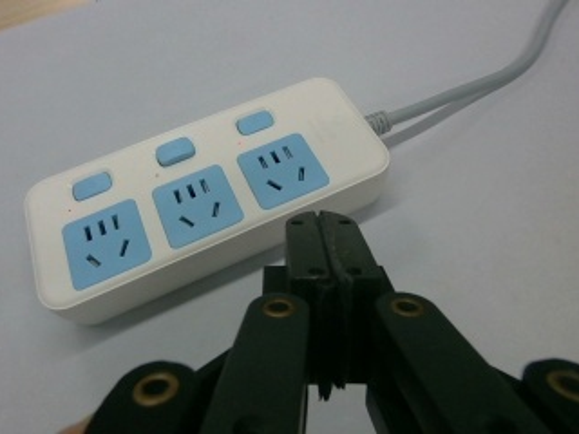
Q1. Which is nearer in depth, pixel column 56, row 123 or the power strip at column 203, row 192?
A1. For pixel column 56, row 123 versus the power strip at column 203, row 192, closer to the camera is the power strip at column 203, row 192.

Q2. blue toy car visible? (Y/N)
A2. N.

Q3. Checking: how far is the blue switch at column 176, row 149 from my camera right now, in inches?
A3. Along the camera's viewing axis, the blue switch at column 176, row 149 is 7.4 in out.

